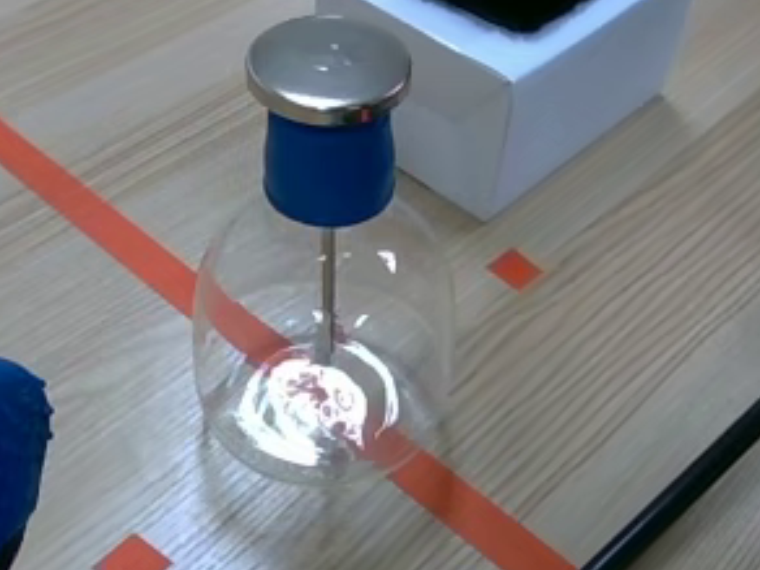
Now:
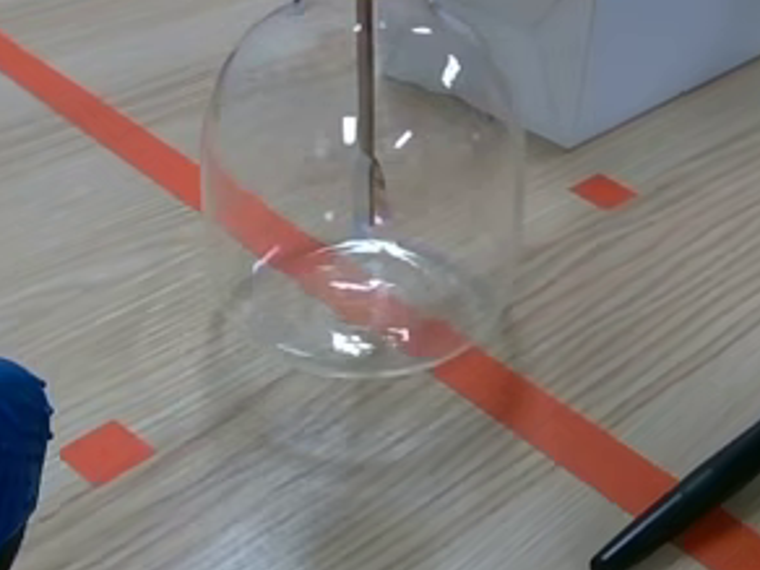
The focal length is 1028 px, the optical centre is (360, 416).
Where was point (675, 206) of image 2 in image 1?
[574, 283]
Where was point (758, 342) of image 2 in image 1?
[637, 427]
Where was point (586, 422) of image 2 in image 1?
[504, 514]
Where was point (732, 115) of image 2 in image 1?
[624, 174]
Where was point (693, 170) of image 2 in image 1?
[589, 241]
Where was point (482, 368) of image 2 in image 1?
[423, 466]
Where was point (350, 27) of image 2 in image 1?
[321, 253]
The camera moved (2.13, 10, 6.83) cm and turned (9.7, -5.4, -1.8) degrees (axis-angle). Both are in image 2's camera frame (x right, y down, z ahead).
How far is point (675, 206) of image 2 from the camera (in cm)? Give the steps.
Same point in image 1: (574, 283)
Lens distortion: small
Without the rotation = (574, 283) rotated by (-9.7, 5.4, 1.8) degrees = (677, 465)
Disparity in y = 465 - 206 = 259 px
Pixels from centre = 465 - 416 = 49 px
Depth = (focal length * move down - pixels from centre * move ahead) / disparity = (1028 * 10 - 49 * 6.83) / 259 = (10280 - 334.67) / 259 = 9945.33 / 259 = 38.4 cm
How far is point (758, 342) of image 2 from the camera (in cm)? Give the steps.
Same point in image 1: (637, 427)
Lens distortion: small
Without the rotation = (637, 427) rotated by (-9.7, 5.4, 1.8) degrees = (747, 617)
Disparity in y = 617 - 342 = 275 px
Pixels from centre = 617 - 416 = 201 px
Depth = (focal length * move down - pixels from centre * move ahead) / disparity = (1028 * 10 - 201 * 6.83) / 275 = (10280 - 1372.83) / 275 = 8907.17 / 275 = 32.4 cm
